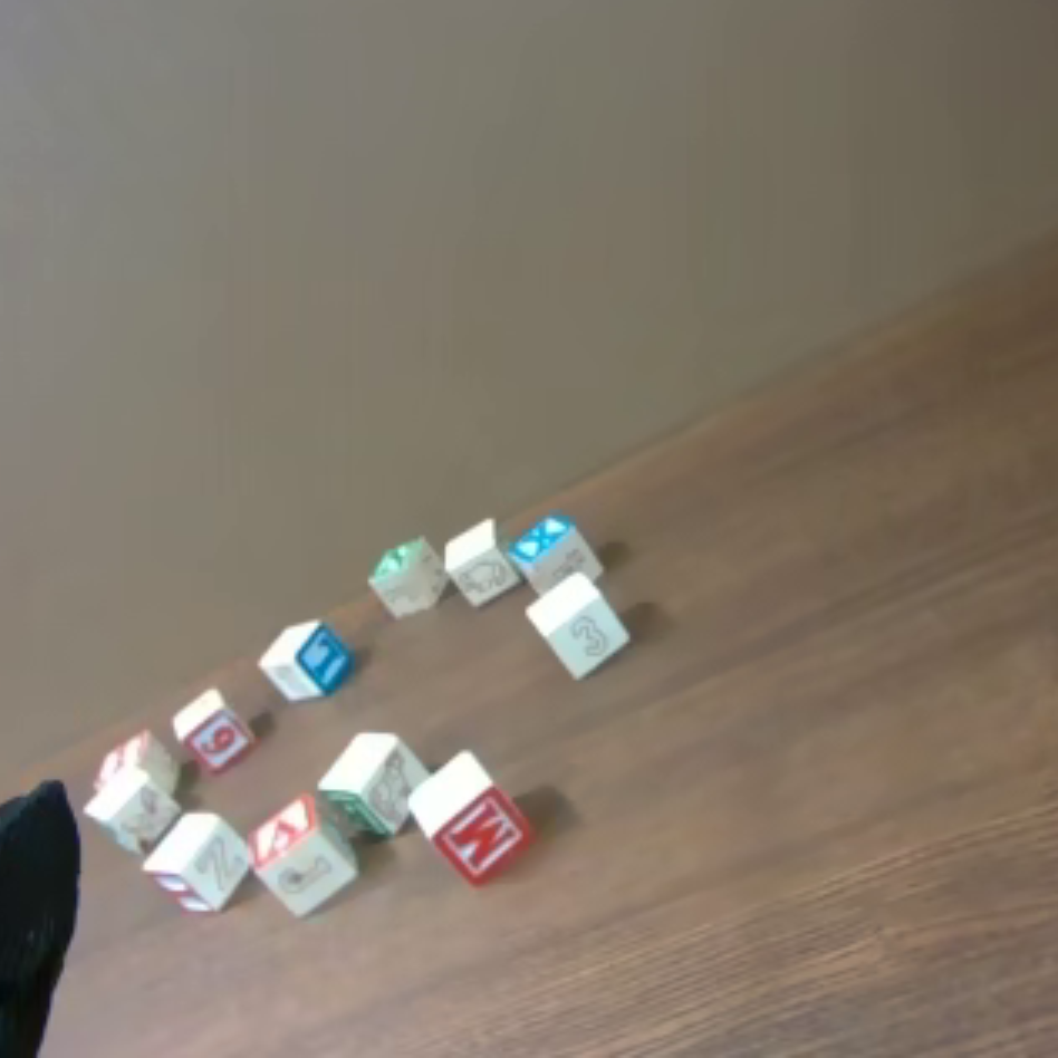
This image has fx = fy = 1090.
Q: If the red-lettered cube @ x=470, y=821 had to go to where the pale cube @ x=577, y=621 is, what would the move be in the camera's left/right, up/down and forward/back directions?
A: 0.037m to the right; 0.060m up; 0.073m forward.
Q: is the red-lettered cube @ x=470, y=821 narrow enough for a gripper opening of 0.09m?
A: Yes.
